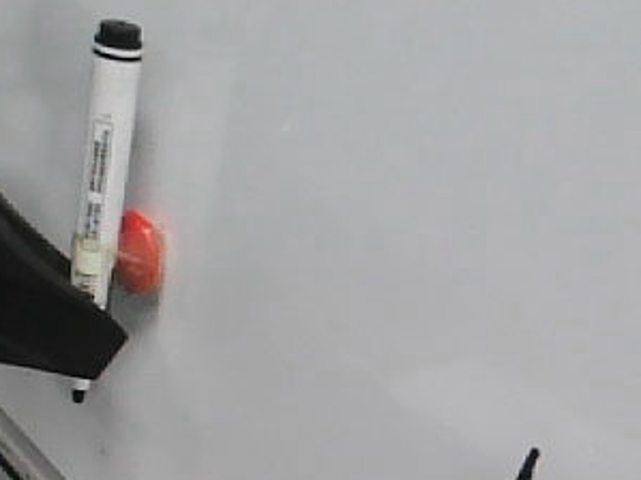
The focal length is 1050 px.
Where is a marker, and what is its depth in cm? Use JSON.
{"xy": [121, 39], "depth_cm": 31.5}
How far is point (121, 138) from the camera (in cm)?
33.1
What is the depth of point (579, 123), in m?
0.23
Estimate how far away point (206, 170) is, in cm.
33.1
